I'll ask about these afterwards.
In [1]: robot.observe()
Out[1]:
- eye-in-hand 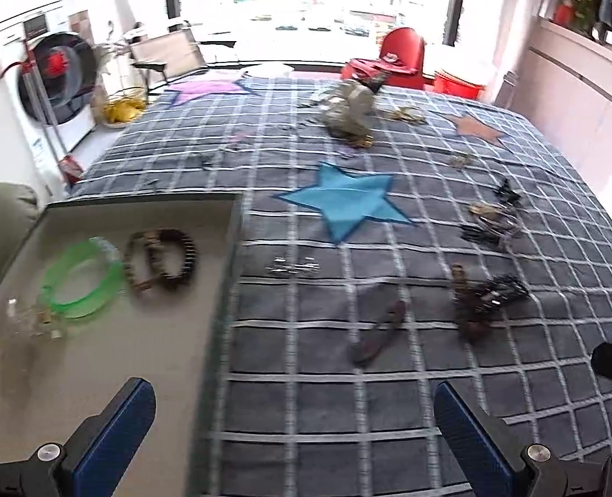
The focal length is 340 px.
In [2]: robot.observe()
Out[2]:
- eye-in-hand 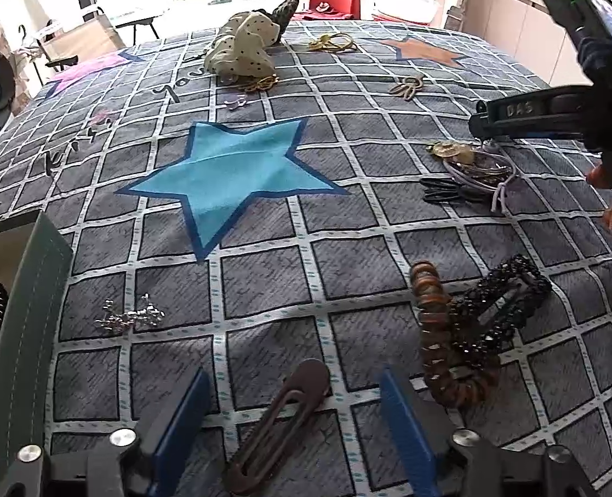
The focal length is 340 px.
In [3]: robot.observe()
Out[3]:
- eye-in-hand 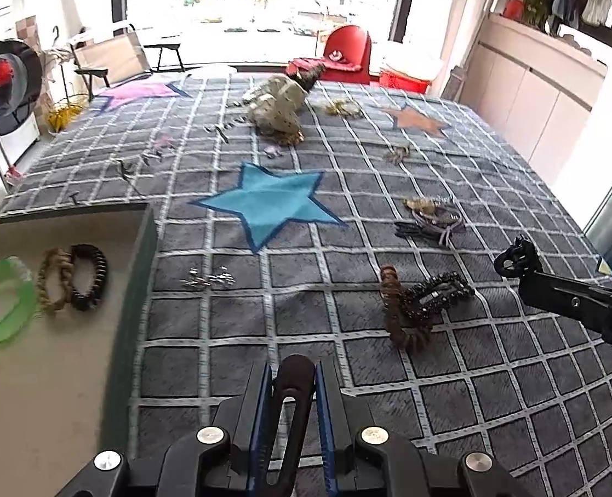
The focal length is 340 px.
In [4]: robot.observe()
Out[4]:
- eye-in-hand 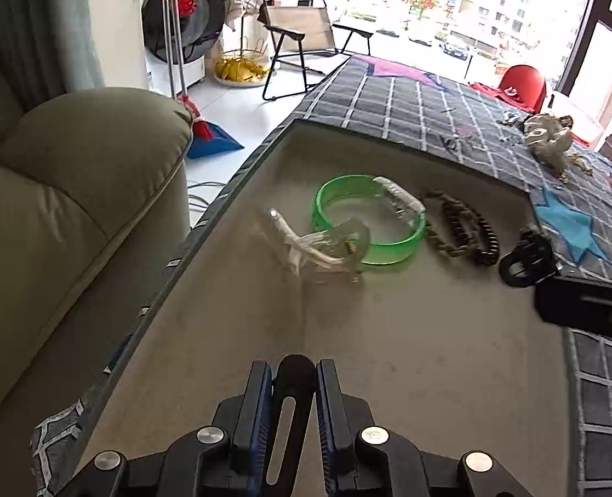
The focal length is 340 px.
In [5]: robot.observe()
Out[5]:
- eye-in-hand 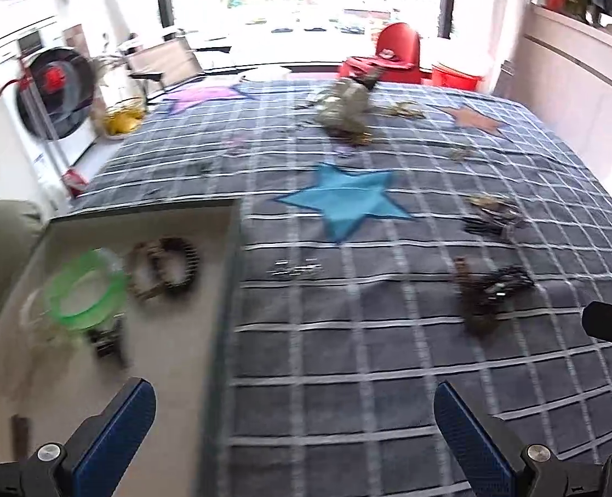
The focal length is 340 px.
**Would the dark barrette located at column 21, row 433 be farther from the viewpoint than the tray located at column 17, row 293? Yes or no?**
no

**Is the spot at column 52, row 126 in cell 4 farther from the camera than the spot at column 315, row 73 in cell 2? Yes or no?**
yes

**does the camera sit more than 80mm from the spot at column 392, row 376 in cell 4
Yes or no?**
yes

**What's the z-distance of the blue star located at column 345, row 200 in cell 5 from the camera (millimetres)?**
around 325mm

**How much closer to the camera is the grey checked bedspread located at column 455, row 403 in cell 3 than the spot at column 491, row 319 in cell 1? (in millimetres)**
46mm

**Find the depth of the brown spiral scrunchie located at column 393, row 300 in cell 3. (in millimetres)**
around 214mm

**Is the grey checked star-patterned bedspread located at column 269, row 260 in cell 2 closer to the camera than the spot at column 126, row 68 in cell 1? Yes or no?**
yes

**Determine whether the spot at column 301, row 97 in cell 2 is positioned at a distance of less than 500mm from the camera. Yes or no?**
yes

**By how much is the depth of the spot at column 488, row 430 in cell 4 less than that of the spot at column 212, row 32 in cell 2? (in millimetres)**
295mm

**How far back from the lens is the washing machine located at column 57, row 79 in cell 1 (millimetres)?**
around 1210mm

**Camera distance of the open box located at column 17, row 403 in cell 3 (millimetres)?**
around 140mm

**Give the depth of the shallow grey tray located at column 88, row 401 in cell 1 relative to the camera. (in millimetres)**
around 171mm

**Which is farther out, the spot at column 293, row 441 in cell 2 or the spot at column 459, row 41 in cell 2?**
the spot at column 459, row 41 in cell 2

